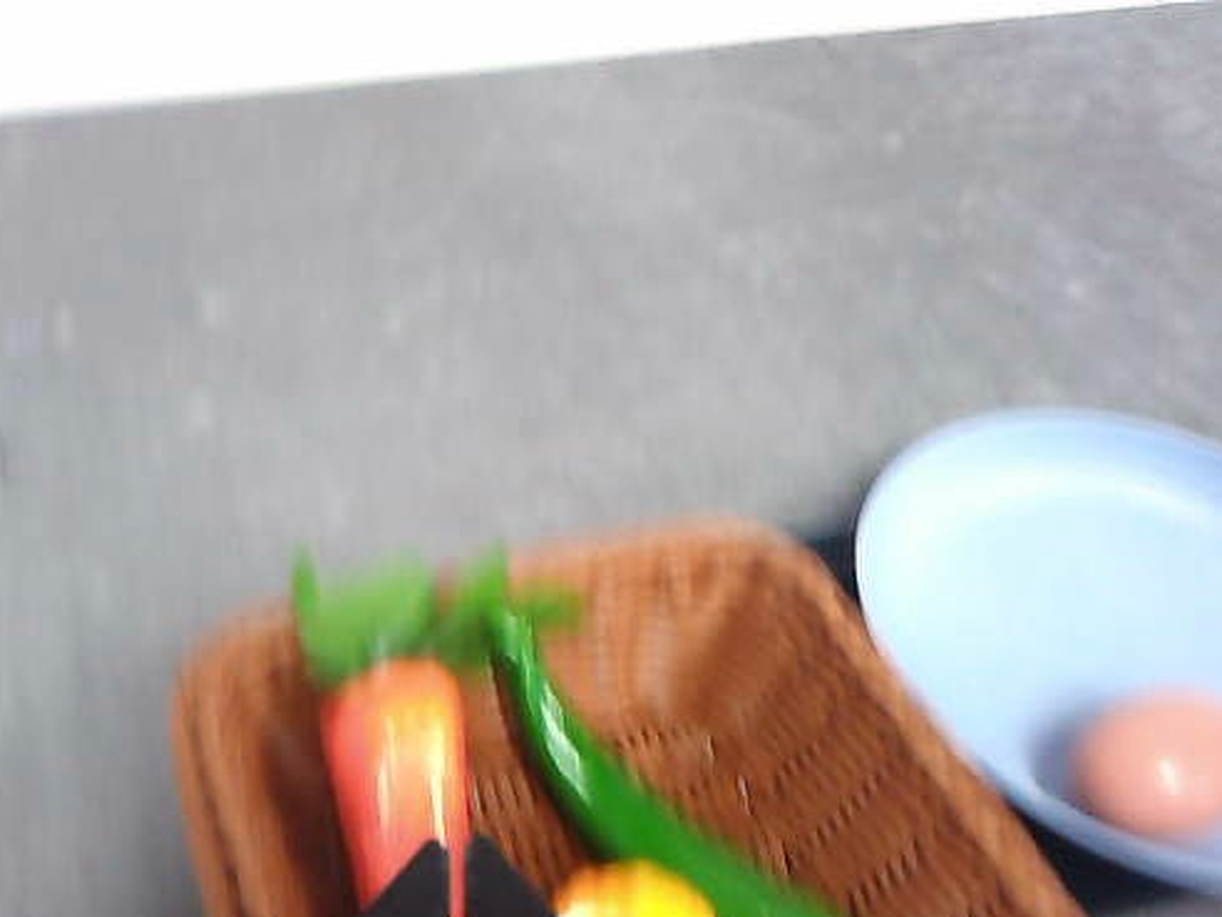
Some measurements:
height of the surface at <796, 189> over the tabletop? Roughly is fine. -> about 0cm
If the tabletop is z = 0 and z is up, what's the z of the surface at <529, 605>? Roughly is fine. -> about 7cm
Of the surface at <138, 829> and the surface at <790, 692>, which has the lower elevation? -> the surface at <138, 829>
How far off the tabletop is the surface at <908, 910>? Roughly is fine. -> about 4cm
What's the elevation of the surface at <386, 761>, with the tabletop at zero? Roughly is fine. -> about 7cm
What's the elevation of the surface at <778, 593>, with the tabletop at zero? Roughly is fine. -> about 6cm
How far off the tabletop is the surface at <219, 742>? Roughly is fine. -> about 7cm
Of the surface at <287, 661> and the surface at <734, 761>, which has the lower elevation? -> the surface at <734, 761>
